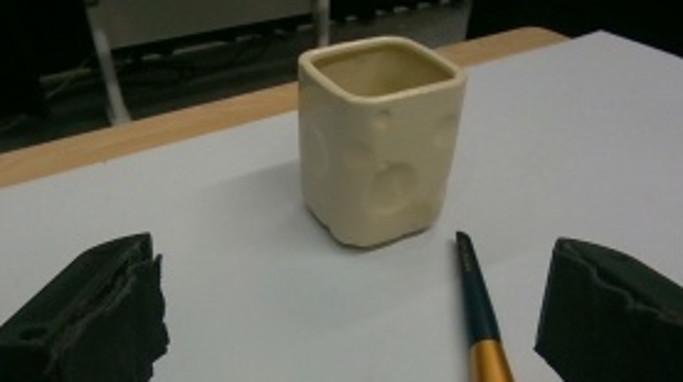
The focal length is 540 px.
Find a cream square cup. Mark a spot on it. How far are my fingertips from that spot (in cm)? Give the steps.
Where the fingertips would meet: pixel (349, 282), depth ≈ 11.2 cm
Cream square cup: pixel (371, 82), depth ≈ 35.5 cm
Forward = object depth - fingertip depth = 35.5 - 11.2 = 24.3 cm
Right of the fingertips ≈ 3.8 cm
Down from the fingertips ≈ -11.9 cm
Straight-line distance = sqrt(forward^2 + right^2 + down^2) = sqrt(24.3^2 + 3.8^2 + (-11.9)^2) = 27.3 cm
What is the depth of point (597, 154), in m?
0.432
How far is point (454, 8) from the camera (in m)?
2.500
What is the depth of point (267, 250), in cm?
35.1
